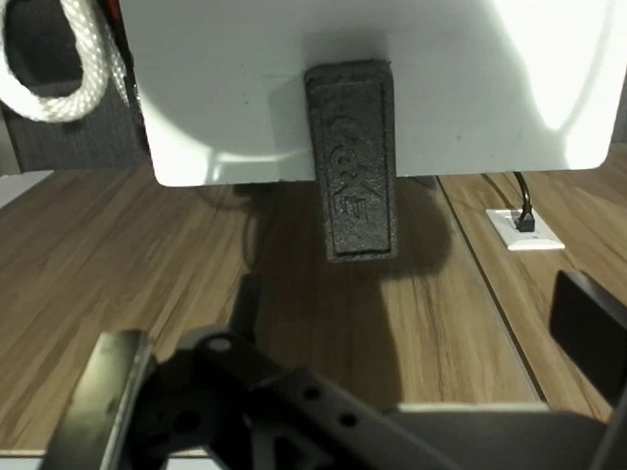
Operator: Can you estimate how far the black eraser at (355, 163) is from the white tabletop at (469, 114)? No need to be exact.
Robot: approximately 8 centimetres
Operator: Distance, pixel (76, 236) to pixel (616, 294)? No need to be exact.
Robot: approximately 88 centimetres
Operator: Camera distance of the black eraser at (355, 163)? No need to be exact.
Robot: approximately 31 centimetres
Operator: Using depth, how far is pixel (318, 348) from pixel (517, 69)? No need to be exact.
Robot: approximately 39 centimetres
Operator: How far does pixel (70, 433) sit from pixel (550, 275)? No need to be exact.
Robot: approximately 71 centimetres
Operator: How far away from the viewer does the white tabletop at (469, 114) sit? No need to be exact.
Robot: approximately 32 centimetres
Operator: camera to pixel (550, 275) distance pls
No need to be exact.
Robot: approximately 70 centimetres
